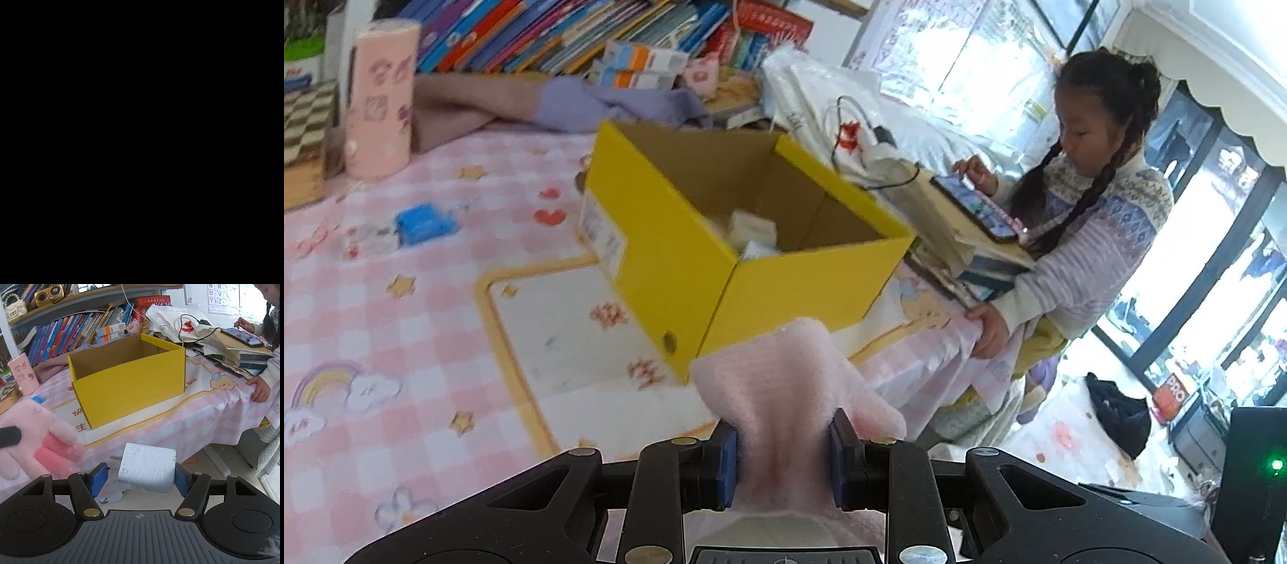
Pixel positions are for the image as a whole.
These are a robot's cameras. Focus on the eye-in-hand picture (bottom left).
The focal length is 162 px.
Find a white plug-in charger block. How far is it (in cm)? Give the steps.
Pixel: (147, 470)
Endpoints: (120, 464), (174, 472)
Size in pixels = sqrt((174 - 120)^2 + (472 - 464)^2) = 55 px
Real size: about 4.4 cm
Distance = focal length * real size / size in pixels = 162 * 4.4 / 55 = 13.0 cm
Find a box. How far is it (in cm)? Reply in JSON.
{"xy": [128, 391], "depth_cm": 31.3}
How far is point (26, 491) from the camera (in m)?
0.06
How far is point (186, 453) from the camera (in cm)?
39.6
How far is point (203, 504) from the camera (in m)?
0.06
